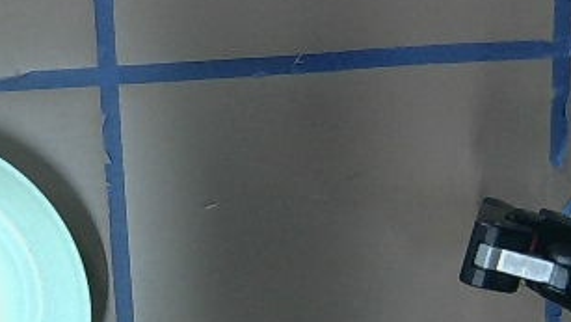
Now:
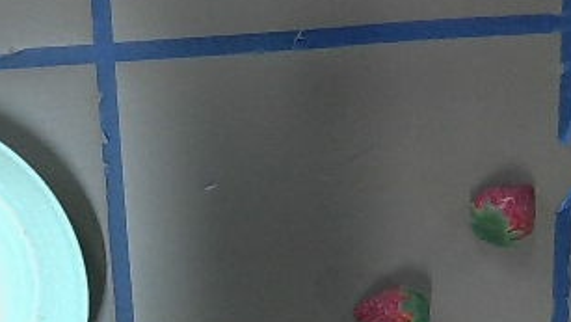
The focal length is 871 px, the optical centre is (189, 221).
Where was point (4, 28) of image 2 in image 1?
[10, 51]
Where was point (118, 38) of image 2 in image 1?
[121, 61]
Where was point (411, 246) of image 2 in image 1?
[407, 265]
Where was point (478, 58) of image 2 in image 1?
[472, 82]
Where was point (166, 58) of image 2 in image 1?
[168, 81]
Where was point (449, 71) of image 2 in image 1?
[443, 95]
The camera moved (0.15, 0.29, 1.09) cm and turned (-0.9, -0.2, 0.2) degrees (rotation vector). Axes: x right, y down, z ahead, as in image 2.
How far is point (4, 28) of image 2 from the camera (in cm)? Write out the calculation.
Match in image 1: (10, 51)
Lens distortion: small
Without the rotation = (10, 51) rotated by (0.9, 0.2, -0.2) degrees = (12, 38)
Disparity in y = 38 - 28 = 10 px
Pixels from centre = 38 - 221 = -183 px
Depth = (focal length * move down - pixels from centre * move ahead) / disparity = (871 * 0.29 - (-183) * 1.09) / 10 = (252.59 - (-199.47)) / 10 = 452.06 / 10 = 45.2 cm
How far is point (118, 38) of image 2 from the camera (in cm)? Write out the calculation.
Match in image 1: (121, 61)
Lens distortion: small
Without the rotation = (121, 61) rotated by (0.9, 0.2, -0.2) degrees = (123, 47)
Disparity in y = 47 - 38 = 9 px, too small to triangulate
Estimated depth: about 44.4 cm
